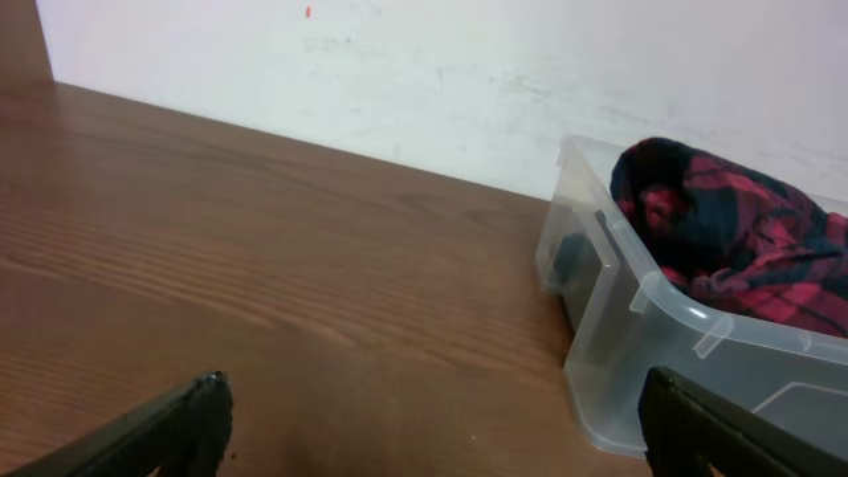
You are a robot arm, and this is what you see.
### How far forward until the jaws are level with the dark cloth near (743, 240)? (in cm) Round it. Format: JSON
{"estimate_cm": 14}

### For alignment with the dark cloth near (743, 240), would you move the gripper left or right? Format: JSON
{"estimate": "right"}

